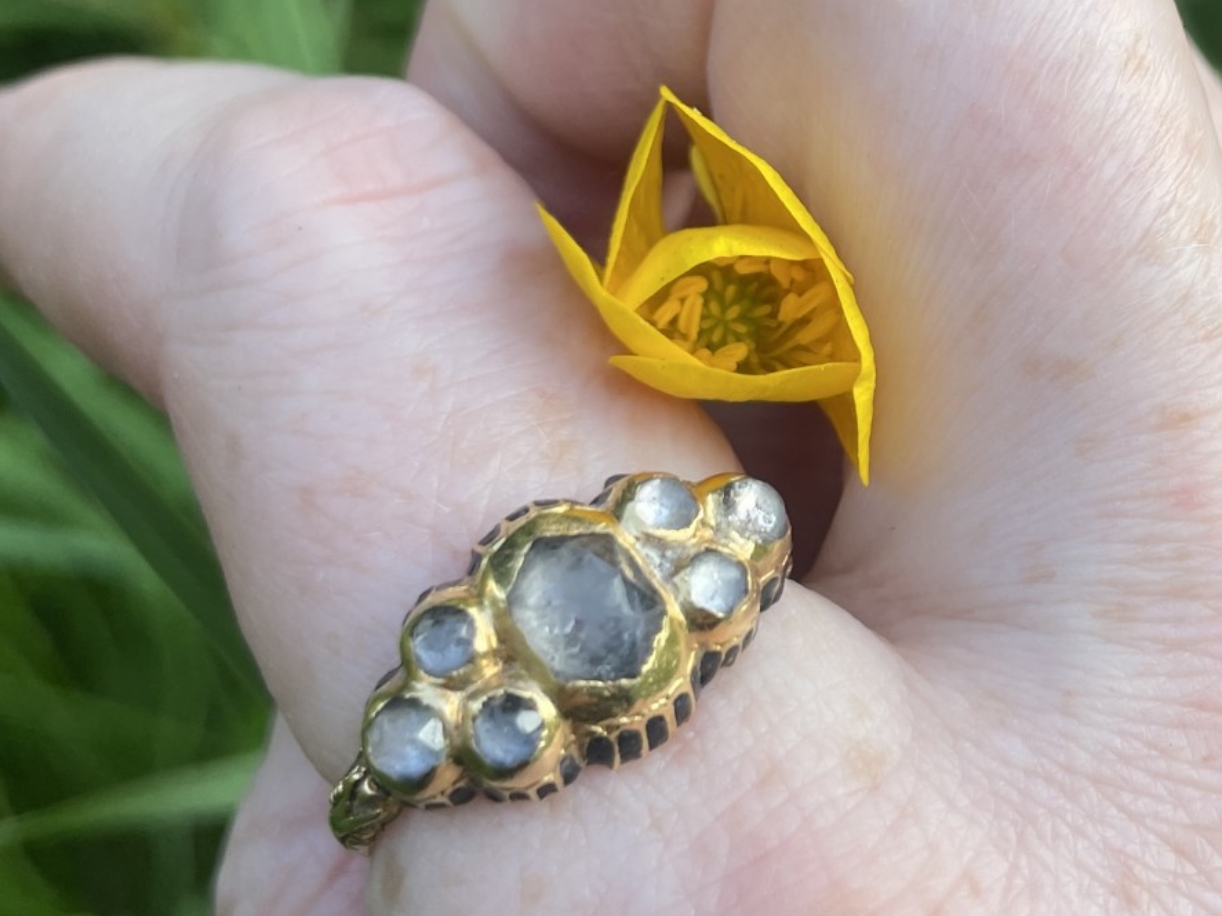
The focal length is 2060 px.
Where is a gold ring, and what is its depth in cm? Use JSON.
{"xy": [564, 644], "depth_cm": 7.4}
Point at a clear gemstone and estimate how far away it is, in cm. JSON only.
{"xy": [585, 609], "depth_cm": 7.4}
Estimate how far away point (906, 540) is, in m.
0.084
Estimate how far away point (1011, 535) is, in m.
0.080
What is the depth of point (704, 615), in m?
0.076
